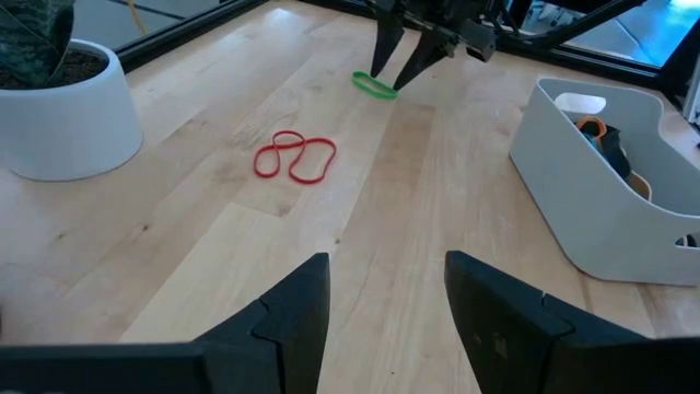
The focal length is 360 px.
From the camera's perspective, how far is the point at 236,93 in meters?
0.40

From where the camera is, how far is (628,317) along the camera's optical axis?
0.25m

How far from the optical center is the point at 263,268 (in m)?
0.24

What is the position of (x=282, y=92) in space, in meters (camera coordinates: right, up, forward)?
(-0.082, 0.127, 0.415)

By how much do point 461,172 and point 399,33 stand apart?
0.654ft

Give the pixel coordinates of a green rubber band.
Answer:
(373, 84)

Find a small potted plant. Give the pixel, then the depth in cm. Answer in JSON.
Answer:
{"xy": [55, 109], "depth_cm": 23.5}

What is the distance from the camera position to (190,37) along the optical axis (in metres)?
0.48

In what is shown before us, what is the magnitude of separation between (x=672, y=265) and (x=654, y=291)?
0.04 metres

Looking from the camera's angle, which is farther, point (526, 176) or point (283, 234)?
point (526, 176)

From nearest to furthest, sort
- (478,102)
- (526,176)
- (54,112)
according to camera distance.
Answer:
(54,112) → (526,176) → (478,102)

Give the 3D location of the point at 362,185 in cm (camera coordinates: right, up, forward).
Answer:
(0.9, 1.3, 31.6)

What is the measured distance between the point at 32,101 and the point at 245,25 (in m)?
0.38

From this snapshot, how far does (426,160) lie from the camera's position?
35.8cm

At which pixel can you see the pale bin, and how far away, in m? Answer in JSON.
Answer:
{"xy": [596, 208], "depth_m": 0.253}

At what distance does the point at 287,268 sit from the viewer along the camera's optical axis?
0.24 meters

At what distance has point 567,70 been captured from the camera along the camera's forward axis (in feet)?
2.02

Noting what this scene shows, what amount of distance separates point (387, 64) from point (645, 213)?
38.6 cm

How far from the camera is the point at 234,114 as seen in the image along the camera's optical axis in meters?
0.37

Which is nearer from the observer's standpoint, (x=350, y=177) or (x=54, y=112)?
(x=54, y=112)
